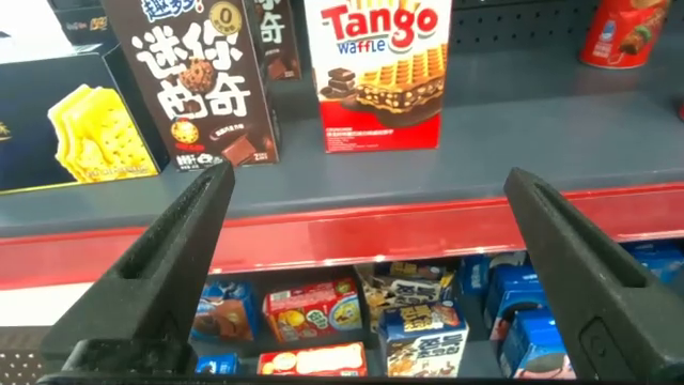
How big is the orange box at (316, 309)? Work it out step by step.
True size ≈ 15.1 cm
Endpoints: (267, 319), (358, 302)
Size in the image = √((358 - 267)² + (319 - 302)²) = 93 px
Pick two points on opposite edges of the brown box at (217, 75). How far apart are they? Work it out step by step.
True size ≈ 9.3 cm
Endpoints: (141, 90), (264, 67)
Size in the image = √((264 - 141)² + (90 - 67)²) = 125 px
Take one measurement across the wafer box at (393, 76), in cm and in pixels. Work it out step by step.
True size ≈ 9.7 cm
Endpoints: (313, 76), (445, 76)
Size in the image = 445 - 313 = 132 px
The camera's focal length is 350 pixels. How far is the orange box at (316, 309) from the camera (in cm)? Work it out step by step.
Distance from the camera = focal length · true size / size in the image = 350 · 15.1 / 93 = 56.8 cm
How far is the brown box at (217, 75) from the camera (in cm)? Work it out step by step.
Distance from the camera = focal length · true size / size in the image = 350 · 9.3 / 125 = 26.0 cm
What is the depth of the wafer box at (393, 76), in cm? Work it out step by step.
Distance from the camera = focal length · true size / size in the image = 350 · 9.7 / 132 = 25.7 cm
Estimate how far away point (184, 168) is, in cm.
30.3
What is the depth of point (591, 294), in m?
0.082
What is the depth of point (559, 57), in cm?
44.7
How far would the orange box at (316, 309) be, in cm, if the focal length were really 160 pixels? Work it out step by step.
Distance from the camera = focal length · true size / size in the image = 160 · 15.1 / 93 = 26.0 cm
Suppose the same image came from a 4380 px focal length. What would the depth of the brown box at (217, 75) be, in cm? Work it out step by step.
Distance from the camera = focal length · true size / size in the image = 4380 · 9.3 / 125 = 325.9 cm
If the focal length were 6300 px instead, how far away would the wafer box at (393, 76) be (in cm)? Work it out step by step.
Distance from the camera = focal length · true size / size in the image = 6300 · 9.7 / 132 = 463.0 cm
